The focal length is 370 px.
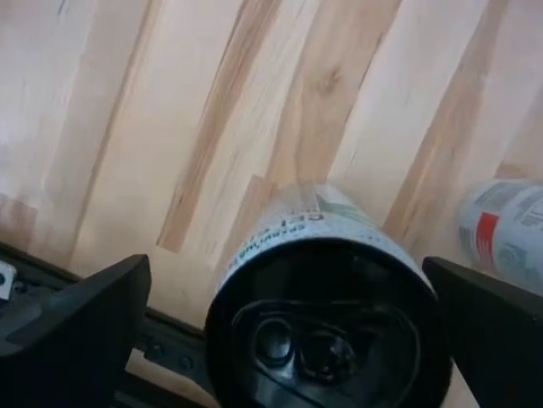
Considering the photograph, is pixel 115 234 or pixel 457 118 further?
pixel 115 234

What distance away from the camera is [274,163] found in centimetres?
23.0

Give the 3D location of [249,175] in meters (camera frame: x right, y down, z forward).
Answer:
(-0.014, -0.018, 0.232)

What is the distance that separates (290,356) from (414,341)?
0.03 meters

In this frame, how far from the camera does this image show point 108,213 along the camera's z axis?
24.2 cm

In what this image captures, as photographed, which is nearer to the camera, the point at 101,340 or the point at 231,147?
the point at 101,340

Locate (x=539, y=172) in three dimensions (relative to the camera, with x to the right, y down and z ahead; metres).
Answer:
(0.156, -0.018, 0.220)

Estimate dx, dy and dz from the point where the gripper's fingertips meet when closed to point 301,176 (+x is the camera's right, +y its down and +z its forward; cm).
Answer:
(1.4, -3.7, 12.0)

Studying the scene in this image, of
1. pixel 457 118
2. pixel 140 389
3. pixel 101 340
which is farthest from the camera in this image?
pixel 140 389

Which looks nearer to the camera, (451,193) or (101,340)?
(101,340)

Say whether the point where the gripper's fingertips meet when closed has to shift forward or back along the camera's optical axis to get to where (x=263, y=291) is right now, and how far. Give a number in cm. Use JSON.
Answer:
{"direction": "back", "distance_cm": 2.4}

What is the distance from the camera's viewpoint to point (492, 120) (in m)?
0.22

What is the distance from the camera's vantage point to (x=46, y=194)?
243mm

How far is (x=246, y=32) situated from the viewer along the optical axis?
0.22 meters

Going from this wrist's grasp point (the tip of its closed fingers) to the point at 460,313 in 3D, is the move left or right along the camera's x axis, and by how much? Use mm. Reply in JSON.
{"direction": "right", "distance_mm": 42}

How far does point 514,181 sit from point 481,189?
19 mm

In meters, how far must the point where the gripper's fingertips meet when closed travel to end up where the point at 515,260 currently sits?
0.12

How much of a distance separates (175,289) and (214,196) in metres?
0.07

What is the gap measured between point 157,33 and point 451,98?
7.10 inches

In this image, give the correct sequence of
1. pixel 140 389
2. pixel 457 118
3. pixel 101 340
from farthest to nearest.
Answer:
pixel 140 389
pixel 457 118
pixel 101 340

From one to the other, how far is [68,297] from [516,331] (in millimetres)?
91

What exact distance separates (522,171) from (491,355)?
178mm

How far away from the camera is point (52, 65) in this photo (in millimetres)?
230

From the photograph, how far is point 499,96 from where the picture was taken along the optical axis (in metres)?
0.22

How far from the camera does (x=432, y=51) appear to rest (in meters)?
0.21

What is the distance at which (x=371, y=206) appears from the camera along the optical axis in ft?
0.75

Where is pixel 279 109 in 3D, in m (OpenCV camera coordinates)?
(0.005, -0.058, 0.225)
